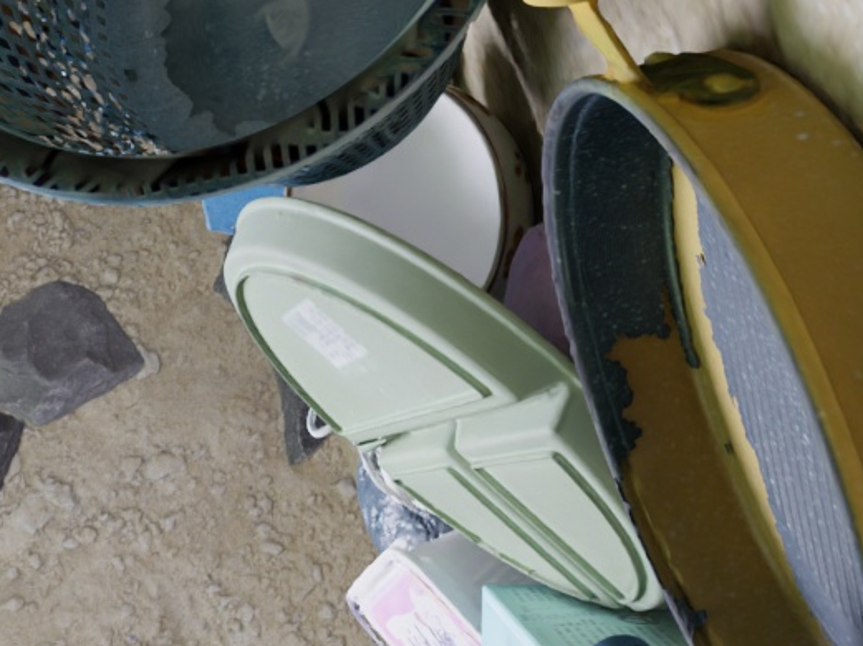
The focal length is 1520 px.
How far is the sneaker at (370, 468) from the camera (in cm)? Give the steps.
Edges: (281, 314), (481, 397)
Real size across the view ~ 11.4 cm
Size in the image = sqrt((481 - 281)**2 + (397 - 314)**2) = 217 px
Distance = focal length * real size / size in the image = 1520 * 11.4 / 217 = 79.9 cm
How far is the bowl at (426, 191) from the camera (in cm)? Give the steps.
Edges: (290, 189), (500, 293)
Real size across the view ~ 9.9 cm
Size in the image = sqrt((500 - 290)**2 + (293 - 189)**2) = 234 px
Distance = focal length * real size / size in the image = 1520 * 9.9 / 234 = 64.3 cm
